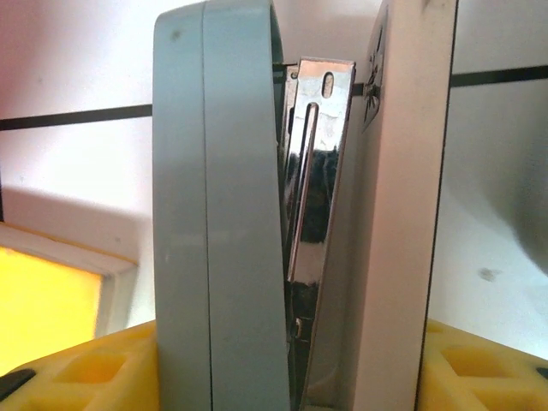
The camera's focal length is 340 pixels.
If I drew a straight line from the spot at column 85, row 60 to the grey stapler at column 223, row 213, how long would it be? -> About 0.085 m
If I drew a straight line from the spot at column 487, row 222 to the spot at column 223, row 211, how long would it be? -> About 0.080 m
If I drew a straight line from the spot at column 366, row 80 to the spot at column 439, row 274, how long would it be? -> About 0.061 m
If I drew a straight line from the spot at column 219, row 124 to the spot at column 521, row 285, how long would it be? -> About 0.098 m
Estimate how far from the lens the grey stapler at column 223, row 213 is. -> About 0.068 m
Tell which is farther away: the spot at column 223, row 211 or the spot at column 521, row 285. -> The spot at column 521, row 285
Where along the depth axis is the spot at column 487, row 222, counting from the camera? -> About 0.100 m
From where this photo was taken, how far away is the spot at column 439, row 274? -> About 0.102 m
